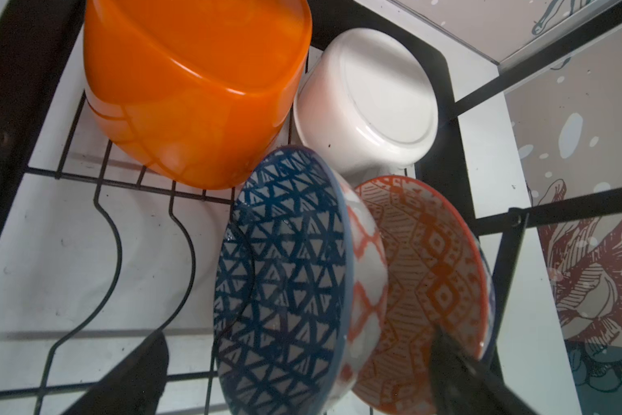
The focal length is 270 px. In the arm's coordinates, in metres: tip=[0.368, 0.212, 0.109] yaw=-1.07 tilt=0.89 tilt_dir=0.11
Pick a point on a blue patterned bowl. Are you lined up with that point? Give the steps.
Blue patterned bowl: pixel (284, 287)
Spot straight below the gripper: (241, 324)
Error right in the picture: about 0.027 m
Error up in the picture: about 0.020 m
Picture right, in the arm's axes = (cos(yaw), sin(yaw)) = (cos(-1.07), sin(-1.07)) = (0.480, -0.877)
Picture up, in the arm's axes = (-sin(yaw), cos(yaw)) = (0.877, 0.480)
Move = error right * picture right + error up * picture up = 0.027 * (0.480, -0.877) + 0.020 * (0.877, 0.480) = (0.030, -0.014) m
Target = tip + move = (0.368, 0.212) + (0.030, -0.014) = (0.398, 0.198) m
Length of the move = sqrt(0.030^2 + (-0.014)^2) = 0.033 m
Lined up (within 0.02 m)? 0.033 >= 0.02, so no
